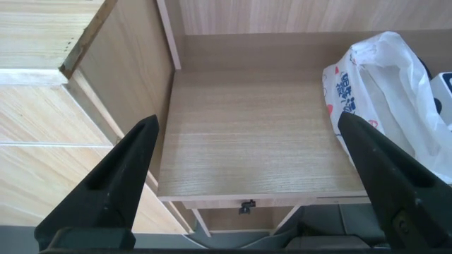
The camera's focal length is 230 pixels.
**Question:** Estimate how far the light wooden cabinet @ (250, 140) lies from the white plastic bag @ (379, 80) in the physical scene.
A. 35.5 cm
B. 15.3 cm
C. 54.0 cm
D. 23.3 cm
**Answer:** A

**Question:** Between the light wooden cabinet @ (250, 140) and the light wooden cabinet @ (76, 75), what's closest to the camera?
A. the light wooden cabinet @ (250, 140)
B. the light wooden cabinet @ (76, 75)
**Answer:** B

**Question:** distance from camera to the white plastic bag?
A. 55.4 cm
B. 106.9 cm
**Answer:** A

